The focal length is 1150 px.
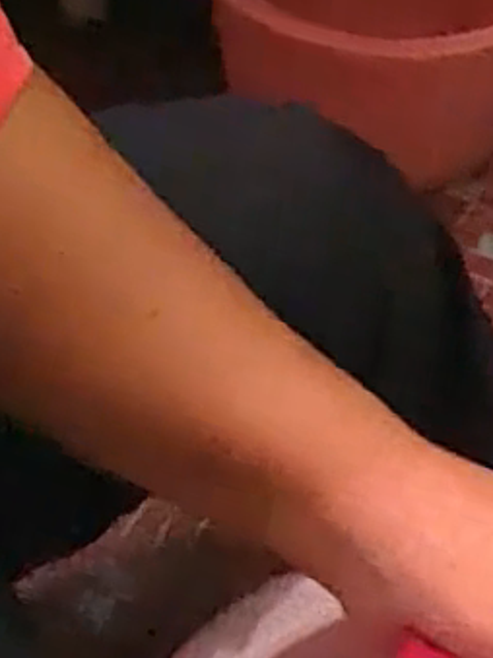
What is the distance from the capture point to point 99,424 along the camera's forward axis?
37.8 cm

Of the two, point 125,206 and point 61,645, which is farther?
point 61,645

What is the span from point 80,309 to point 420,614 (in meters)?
0.14

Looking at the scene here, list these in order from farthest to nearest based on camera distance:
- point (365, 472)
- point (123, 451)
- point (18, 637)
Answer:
point (18, 637), point (123, 451), point (365, 472)

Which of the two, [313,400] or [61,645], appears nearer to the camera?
[313,400]

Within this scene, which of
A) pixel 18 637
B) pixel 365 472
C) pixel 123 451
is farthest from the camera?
pixel 18 637

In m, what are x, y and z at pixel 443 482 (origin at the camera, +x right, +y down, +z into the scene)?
(0.058, 0.045, 0.339)

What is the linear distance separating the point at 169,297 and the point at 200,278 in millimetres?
12

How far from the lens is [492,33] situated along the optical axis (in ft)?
2.87

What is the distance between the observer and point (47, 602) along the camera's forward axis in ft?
2.83

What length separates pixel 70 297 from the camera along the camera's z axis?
14.50 inches

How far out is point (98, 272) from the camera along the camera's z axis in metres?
0.36

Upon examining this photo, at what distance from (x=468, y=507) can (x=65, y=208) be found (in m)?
0.15

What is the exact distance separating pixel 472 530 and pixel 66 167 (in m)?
0.17

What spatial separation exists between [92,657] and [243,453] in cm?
54.3

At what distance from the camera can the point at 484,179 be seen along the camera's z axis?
1059mm

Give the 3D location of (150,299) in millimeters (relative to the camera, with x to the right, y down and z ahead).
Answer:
(-30, -9, 364)

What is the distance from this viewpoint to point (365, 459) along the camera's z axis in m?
0.34

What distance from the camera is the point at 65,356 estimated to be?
374 mm

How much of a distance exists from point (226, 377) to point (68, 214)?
2.84 inches

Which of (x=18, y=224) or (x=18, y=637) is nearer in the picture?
(x=18, y=224)

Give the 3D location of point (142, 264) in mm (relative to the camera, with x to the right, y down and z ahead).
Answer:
(-32, -20, 364)

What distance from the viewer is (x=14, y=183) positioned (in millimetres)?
364
